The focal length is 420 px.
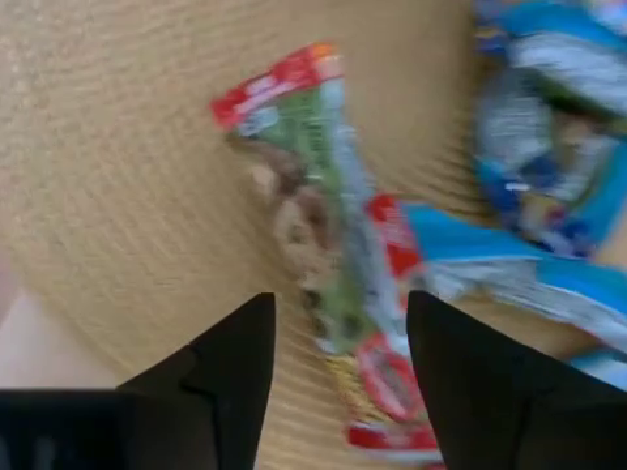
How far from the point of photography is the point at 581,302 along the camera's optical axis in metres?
0.14

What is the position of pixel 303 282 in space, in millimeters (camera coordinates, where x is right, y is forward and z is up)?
(-3, 124, -14)

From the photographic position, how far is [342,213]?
124 millimetres

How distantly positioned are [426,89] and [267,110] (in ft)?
0.21

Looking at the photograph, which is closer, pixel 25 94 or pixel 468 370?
pixel 468 370

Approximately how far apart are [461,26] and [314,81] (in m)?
0.07

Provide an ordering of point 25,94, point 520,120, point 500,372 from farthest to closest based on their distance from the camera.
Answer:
point 520,120 → point 25,94 → point 500,372

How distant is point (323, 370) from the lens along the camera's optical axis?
0.15m

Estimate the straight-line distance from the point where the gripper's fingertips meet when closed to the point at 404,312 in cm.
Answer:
2.4

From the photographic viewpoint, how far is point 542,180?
152mm

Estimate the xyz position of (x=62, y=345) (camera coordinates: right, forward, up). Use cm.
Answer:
(-7.6, 12.5, -3.3)

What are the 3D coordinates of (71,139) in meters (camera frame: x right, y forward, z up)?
(-0.071, 0.122, 0.028)

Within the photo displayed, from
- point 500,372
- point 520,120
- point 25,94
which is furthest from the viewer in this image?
point 520,120

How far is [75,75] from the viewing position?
0.12 meters

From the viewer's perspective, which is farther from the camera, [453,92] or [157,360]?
[453,92]

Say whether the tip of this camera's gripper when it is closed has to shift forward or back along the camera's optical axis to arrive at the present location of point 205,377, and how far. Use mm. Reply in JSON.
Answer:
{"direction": "back", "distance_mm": 47}

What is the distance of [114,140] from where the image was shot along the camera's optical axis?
0.412 ft

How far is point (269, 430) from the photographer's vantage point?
0.14 metres

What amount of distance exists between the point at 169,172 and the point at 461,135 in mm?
104

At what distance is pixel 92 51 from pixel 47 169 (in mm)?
37

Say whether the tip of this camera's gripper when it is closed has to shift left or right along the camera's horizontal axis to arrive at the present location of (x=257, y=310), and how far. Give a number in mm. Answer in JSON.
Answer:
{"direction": "left", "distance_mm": 20}

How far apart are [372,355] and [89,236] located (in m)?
0.09

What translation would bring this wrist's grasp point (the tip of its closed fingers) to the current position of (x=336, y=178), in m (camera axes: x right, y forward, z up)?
(-0.002, 0.014, 0.037)

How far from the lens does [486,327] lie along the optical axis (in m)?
0.08

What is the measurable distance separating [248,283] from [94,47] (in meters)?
0.09

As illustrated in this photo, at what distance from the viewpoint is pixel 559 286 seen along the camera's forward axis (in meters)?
0.13
